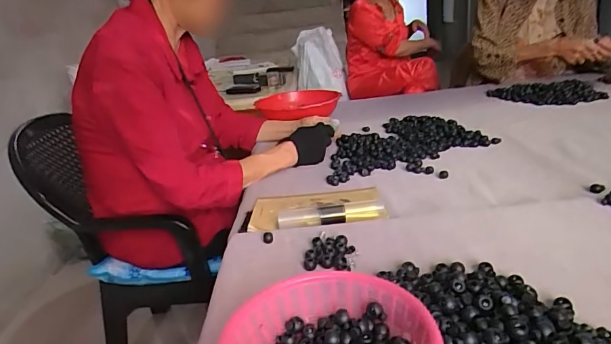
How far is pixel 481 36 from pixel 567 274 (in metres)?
1.104

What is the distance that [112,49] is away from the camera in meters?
0.731

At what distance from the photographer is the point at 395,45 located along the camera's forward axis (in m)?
2.005

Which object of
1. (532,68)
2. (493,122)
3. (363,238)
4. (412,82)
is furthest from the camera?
(412,82)

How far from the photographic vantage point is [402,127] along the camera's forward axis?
1045 mm

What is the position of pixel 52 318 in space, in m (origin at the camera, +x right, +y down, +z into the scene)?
(-0.842, 0.488, 1.424)

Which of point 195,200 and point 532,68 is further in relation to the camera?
point 532,68

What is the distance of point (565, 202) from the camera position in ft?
1.965

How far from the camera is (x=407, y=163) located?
83.4 cm

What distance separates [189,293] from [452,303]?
657 mm

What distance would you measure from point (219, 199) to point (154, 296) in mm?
290

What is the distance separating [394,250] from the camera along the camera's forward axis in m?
0.519

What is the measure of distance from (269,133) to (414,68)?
1.058 m

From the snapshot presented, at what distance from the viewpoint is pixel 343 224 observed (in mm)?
604

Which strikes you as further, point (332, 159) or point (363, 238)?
point (332, 159)

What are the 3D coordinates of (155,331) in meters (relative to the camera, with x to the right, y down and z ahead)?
(-0.452, 0.481, 1.289)

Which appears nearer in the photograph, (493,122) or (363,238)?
(363,238)

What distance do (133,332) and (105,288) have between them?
1.448 feet

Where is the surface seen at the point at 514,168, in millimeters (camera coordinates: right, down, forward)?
(369, -5, 756)

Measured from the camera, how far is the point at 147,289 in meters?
0.920

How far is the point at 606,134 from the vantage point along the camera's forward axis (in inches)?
35.81

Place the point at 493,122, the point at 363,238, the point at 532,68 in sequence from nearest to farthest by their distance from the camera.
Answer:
1. the point at 363,238
2. the point at 493,122
3. the point at 532,68

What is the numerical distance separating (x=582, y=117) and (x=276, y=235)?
0.838m
